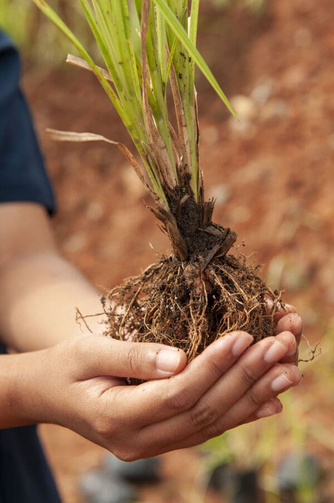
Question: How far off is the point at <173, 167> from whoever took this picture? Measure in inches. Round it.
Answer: About 19 inches

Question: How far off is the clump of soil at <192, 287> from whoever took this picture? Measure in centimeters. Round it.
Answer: About 49 centimeters

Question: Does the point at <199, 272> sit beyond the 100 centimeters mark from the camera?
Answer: Nope

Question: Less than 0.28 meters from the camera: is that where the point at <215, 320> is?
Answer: Nope

